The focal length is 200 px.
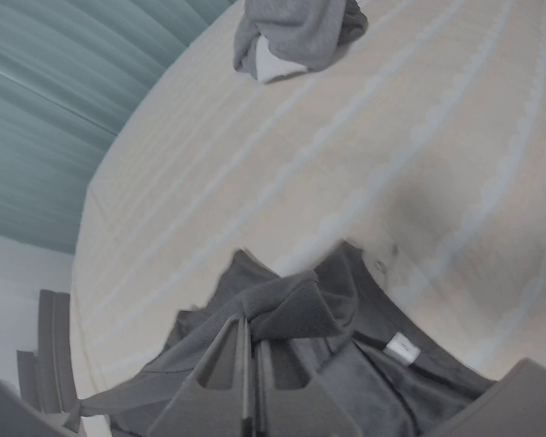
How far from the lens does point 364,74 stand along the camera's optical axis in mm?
192

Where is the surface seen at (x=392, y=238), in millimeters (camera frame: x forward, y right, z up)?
(143, 93, -16)

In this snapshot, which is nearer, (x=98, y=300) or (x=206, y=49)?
(x=98, y=300)

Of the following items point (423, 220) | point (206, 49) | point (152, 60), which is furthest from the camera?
point (152, 60)

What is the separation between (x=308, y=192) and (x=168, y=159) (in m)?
0.321

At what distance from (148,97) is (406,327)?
1.173 m

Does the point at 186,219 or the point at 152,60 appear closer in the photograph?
the point at 186,219

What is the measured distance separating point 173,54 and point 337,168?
4.549 ft

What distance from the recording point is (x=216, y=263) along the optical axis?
21.9cm

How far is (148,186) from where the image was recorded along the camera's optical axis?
380mm

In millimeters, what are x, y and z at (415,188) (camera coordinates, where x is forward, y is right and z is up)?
(143, 117, 23)

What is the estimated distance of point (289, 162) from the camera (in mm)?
211

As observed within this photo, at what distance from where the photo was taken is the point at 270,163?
224 mm

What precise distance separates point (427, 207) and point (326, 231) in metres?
0.085

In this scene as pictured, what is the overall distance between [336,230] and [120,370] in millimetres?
460

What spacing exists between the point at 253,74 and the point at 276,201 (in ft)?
0.796

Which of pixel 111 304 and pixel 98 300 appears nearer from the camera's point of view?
pixel 111 304

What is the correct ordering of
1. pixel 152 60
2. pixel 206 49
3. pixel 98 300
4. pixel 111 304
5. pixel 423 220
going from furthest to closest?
pixel 152 60 > pixel 206 49 > pixel 98 300 > pixel 111 304 > pixel 423 220

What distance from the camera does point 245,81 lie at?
1.016ft

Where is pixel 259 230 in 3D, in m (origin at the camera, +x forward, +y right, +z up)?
(0.205, -0.013, -0.012)

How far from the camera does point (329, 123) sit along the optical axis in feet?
0.653

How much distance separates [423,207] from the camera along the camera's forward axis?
0.137 metres

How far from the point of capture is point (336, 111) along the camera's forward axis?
200mm
